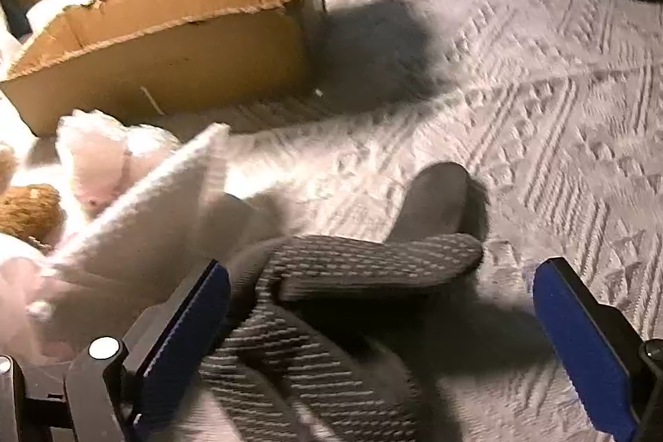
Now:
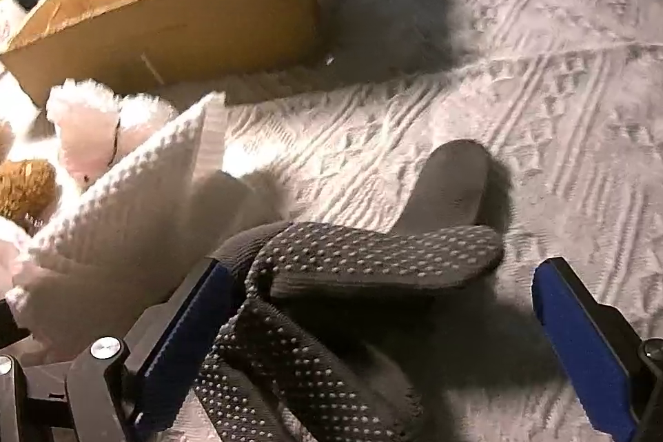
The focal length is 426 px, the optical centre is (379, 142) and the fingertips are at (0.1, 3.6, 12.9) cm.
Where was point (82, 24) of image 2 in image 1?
[84, 57]
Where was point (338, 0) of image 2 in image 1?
[324, 35]
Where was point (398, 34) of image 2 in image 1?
[381, 67]
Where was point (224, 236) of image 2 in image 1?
[233, 251]
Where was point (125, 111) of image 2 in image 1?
[131, 139]
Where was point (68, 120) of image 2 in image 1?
[83, 148]
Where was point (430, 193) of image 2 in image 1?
[415, 210]
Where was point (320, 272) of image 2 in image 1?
[326, 277]
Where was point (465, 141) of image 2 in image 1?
[446, 163]
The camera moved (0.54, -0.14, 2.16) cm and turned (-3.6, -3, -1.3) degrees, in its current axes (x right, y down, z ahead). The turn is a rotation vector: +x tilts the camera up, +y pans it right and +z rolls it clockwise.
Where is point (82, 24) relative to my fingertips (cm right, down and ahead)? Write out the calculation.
Same point in image 1: (84, 57)
Lens distortion: too large to triangulate
Estimated depth ≈ 20.2 cm
Right of the camera ≈ -17.8 cm
Down from the camera ≈ -7.1 cm
From the fingertips = (right, down, depth) - fingertips = (-17.8, -7.1, 20.2) - (0.1, 3.6, 12.9) = (-17.9, -10.7, 7.3) cm
Between the fingers? no
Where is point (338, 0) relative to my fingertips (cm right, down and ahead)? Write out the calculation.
Same point in image 1: (324, 35)
Lens distortion: small
With the camera's turn undone = (324, 35) rotated by (3.6, 3, 1.3) degrees = (349, 6)
Shift in x = 349 - 338 = 11 px
Pixels from centre = 349 - 379 = -30 px
Depth = (focal length × move right - pixels from centre × move ahead) / shift = (426 × 0.54 - (-30) × 2.16) / 11 = (230.04 - (-64.8)) / 11 = 294.84 / 11 = 26.8 cm
Right of the camera ≈ -2.7 cm
Down from the camera ≈ -9.3 cm
From the fingertips = (right, down, depth) - fingertips = (-2.7, -9.3, 26.8) - (0.1, 3.6, 12.9) = (-2.8, -12.9, 13.9) cm
Between the fingers? no
